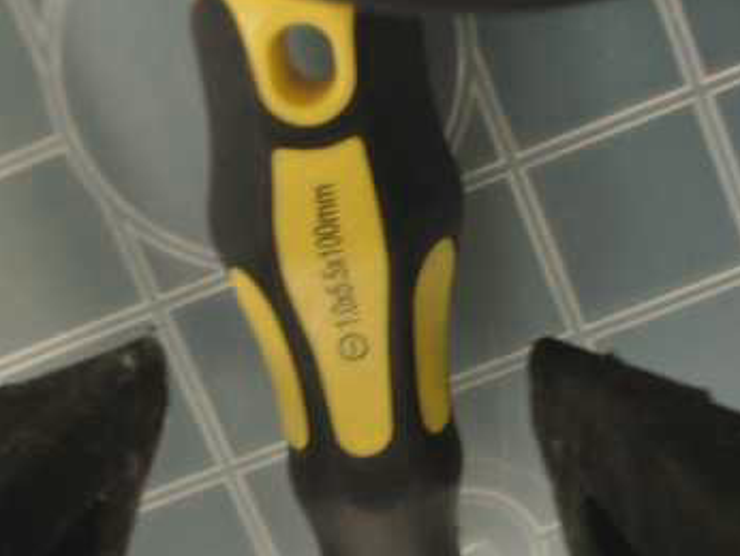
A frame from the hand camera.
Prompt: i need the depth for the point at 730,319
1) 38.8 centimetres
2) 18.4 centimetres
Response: 2

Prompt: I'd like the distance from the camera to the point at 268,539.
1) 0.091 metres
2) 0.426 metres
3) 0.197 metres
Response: 3

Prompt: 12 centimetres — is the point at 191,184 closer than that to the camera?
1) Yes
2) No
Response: 2

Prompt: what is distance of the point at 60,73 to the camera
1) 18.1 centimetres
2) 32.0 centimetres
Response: 1

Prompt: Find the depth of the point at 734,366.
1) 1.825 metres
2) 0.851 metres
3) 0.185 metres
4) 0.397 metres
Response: 3

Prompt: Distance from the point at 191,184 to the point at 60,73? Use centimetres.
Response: 2.2 centimetres

